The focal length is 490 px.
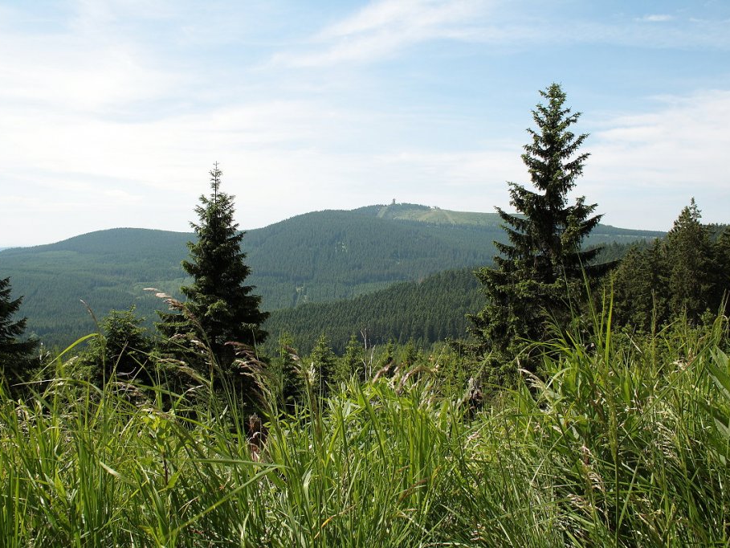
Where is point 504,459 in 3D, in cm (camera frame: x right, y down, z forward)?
(53, 70, 186)

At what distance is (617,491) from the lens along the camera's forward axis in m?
1.38

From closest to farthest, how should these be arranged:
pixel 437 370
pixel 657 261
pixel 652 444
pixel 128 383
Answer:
pixel 652 444
pixel 128 383
pixel 437 370
pixel 657 261

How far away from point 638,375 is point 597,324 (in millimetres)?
533

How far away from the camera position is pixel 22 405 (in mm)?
1839

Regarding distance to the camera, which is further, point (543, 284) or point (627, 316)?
point (627, 316)

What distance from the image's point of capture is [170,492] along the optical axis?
1.54 metres

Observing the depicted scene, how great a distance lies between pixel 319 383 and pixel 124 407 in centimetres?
110

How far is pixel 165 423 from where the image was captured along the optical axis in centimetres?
174

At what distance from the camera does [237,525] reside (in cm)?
147

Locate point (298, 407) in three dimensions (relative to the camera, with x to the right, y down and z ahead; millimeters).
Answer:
(-329, 661, 2415)

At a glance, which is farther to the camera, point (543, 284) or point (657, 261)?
point (657, 261)

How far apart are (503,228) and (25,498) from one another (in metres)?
22.0

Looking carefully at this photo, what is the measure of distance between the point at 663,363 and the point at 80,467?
7.89 feet

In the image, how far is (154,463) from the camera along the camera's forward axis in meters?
1.69

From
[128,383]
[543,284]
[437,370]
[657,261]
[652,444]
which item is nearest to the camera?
[652,444]

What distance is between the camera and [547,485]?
1690 mm

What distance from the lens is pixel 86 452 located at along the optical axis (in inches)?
58.8

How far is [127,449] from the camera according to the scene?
1834mm

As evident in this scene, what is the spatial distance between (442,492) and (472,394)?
67 cm

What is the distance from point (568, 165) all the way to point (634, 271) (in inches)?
1230

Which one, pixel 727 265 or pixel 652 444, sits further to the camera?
pixel 727 265

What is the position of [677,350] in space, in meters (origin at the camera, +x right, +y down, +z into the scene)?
(1.48, 0.36, 2.33)
